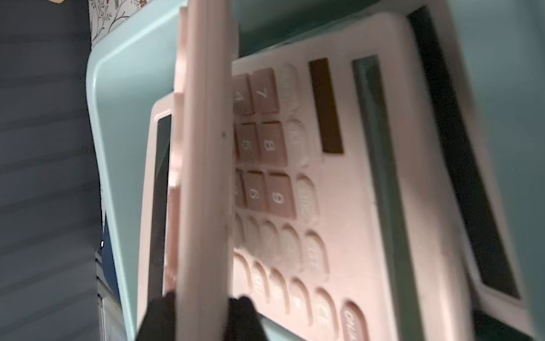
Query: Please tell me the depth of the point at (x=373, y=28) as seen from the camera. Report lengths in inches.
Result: Around 4.8 inches
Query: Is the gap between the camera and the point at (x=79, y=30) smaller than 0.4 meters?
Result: No
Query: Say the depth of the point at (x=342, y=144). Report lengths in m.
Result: Around 0.152 meters
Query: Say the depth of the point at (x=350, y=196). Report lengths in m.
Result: Around 0.156 meters
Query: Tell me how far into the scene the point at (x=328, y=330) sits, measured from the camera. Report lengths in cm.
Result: Around 18.1 centimeters
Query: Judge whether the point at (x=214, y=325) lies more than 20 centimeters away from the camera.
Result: No
